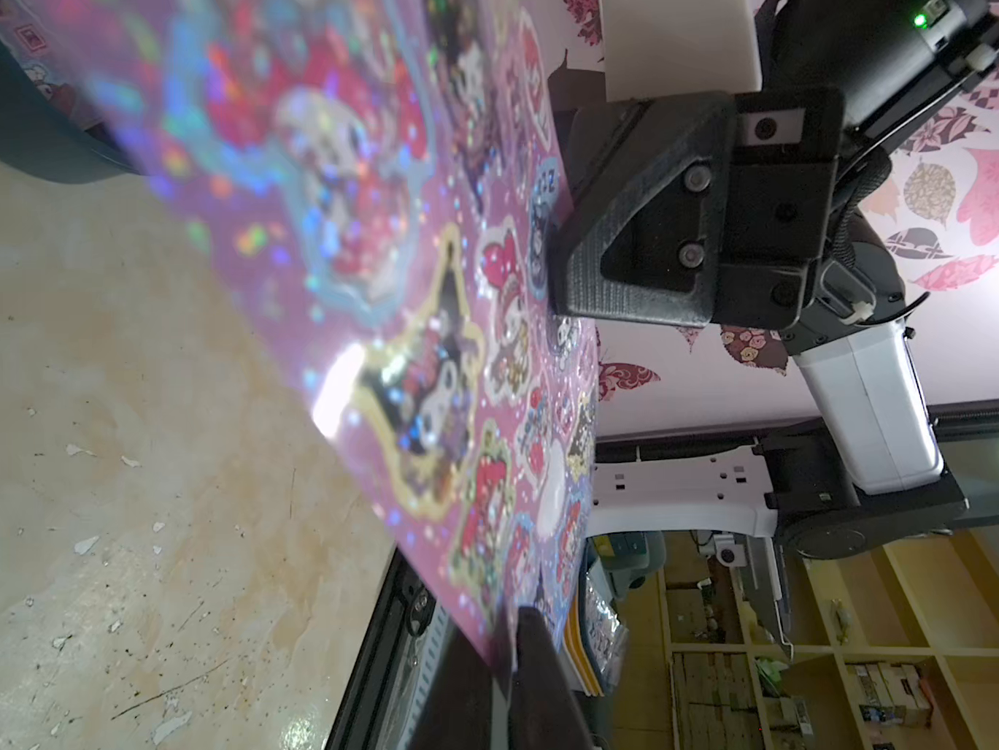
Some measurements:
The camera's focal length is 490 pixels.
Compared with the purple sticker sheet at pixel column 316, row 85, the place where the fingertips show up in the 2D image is lower.
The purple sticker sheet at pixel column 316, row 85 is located 91 mm from the end effector's fingertips.
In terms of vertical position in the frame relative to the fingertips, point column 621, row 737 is further down.
